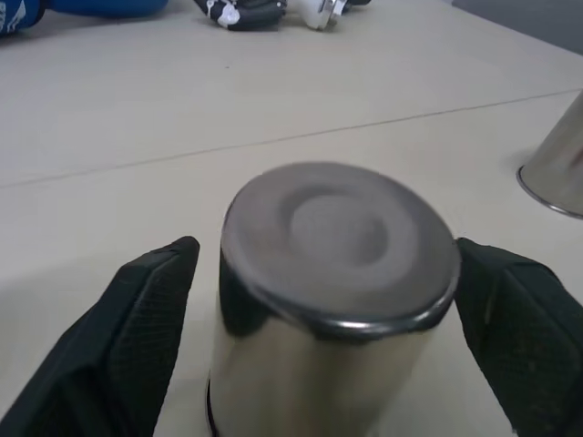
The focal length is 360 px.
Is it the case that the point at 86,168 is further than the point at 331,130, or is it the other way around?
the point at 331,130

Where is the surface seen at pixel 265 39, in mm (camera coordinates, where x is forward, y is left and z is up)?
(397, 29, 201)

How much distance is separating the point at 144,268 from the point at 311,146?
0.621 feet

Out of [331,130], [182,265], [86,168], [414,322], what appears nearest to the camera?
[414,322]

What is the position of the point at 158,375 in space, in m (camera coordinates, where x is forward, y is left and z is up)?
(0.071, 0.026, -0.031)

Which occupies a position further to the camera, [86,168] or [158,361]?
[86,168]

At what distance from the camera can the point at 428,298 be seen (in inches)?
2.64

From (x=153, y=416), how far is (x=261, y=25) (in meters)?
0.43

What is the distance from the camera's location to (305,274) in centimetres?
6.5

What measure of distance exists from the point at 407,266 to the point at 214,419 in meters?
0.06

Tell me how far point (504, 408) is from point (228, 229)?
67 millimetres

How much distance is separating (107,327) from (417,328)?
0.176 ft

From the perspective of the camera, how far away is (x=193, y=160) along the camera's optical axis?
0.22 metres

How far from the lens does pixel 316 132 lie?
260 millimetres

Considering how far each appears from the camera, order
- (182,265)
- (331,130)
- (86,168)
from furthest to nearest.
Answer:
(331,130)
(86,168)
(182,265)

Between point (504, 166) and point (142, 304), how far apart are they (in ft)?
0.87

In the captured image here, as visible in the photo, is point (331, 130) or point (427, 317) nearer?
point (427, 317)

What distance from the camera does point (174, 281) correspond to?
0.08 meters

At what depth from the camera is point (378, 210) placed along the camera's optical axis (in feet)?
0.26

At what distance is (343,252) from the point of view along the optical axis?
7.0 centimetres

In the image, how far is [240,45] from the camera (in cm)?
37.7

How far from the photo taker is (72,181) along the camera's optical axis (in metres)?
0.19

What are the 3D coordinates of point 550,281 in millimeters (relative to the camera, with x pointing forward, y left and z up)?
(67, -49, -12)
